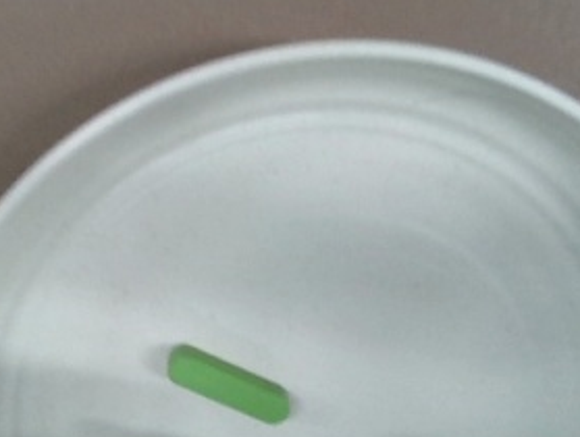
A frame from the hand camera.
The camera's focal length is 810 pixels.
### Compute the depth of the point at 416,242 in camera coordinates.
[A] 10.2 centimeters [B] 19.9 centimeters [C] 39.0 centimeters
B

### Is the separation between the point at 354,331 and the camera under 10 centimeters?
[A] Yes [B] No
B

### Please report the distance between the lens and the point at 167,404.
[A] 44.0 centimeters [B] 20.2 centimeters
B

